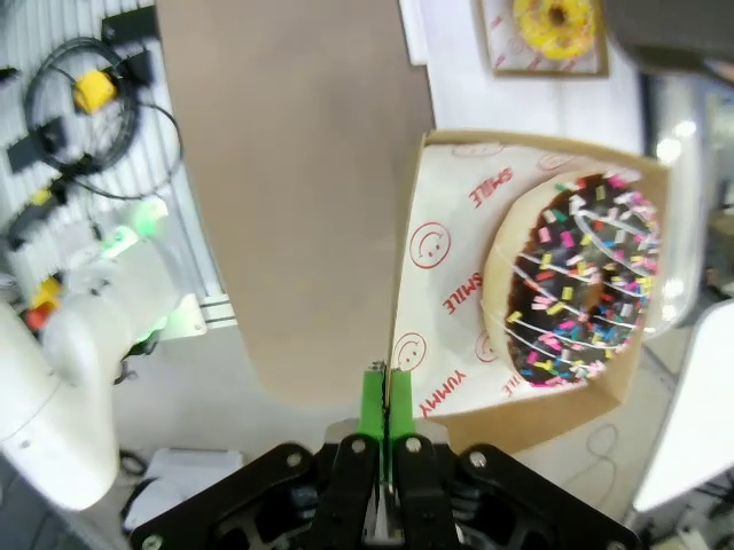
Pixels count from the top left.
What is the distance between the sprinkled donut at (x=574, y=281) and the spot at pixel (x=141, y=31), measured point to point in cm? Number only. 62.1
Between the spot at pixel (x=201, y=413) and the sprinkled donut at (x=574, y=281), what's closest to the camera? sprinkled donut at (x=574, y=281)
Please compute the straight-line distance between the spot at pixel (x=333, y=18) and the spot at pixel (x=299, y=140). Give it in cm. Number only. 13.6
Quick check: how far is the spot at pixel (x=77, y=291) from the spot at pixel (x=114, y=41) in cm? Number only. 36.6
